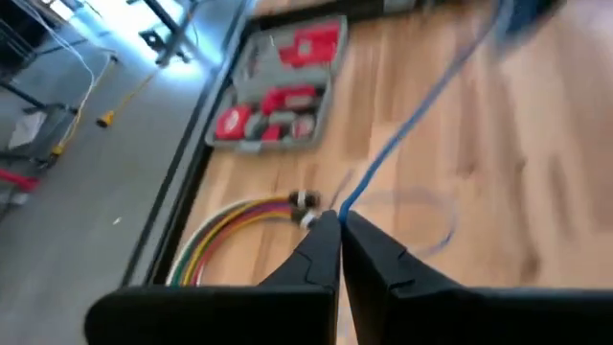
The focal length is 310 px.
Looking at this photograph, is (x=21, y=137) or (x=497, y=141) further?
(x=21, y=137)

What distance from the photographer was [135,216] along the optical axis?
175.2 cm

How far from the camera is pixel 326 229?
0.284 ft

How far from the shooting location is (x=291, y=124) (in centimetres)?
46.4

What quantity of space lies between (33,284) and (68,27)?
3.165 meters

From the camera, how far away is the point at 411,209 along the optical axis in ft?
1.153

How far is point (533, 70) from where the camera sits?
373mm

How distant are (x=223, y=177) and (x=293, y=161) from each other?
12.0cm

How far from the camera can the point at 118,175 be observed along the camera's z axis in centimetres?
200.3

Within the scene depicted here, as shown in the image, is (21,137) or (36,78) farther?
(36,78)

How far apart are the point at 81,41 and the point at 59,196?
2.288 metres

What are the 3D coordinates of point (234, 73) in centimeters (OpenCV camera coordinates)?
(-14.1, -19.1, 57.9)

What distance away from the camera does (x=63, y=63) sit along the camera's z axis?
3.336 metres

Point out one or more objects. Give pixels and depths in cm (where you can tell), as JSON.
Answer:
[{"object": "open case", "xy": [283, 96], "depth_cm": 49.5}, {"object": "blue cord", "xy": [412, 125]}]

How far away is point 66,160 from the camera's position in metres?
2.350

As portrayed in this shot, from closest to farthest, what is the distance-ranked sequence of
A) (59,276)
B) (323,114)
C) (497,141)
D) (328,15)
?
(497,141) → (323,114) → (328,15) → (59,276)

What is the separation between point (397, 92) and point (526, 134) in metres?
0.166

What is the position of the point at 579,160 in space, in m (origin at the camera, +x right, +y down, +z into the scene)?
(0.273, -0.015, 0.308)
